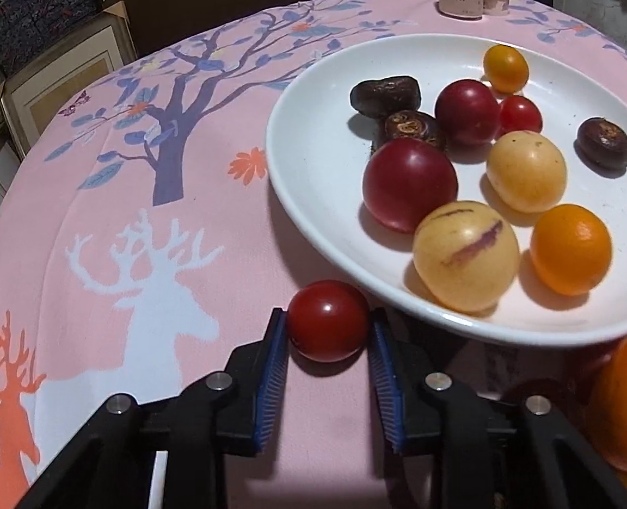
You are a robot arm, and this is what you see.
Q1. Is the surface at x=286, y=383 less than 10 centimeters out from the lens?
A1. No

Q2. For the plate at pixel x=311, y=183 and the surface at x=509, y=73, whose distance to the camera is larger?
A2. surface at x=509, y=73

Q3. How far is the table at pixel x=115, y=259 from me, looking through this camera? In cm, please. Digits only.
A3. 17.4

